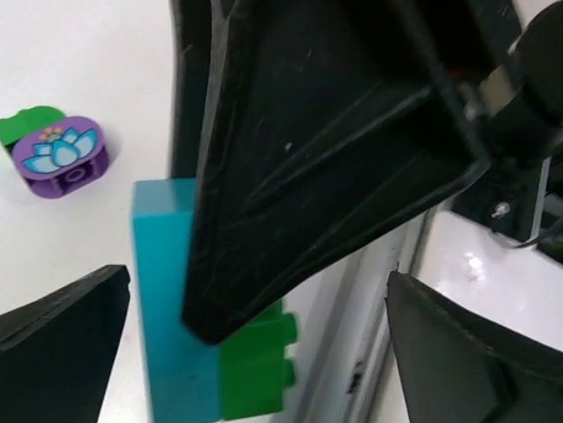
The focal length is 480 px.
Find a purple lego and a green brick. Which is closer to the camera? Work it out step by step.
Purple lego: at (63, 156), depth ≈ 33.0 cm
Green brick: at (256, 370), depth ≈ 13.3 cm
Depths: 13.3 < 33.0
Answer: green brick
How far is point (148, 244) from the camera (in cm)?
11.3
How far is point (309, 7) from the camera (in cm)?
9.6
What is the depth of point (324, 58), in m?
0.100
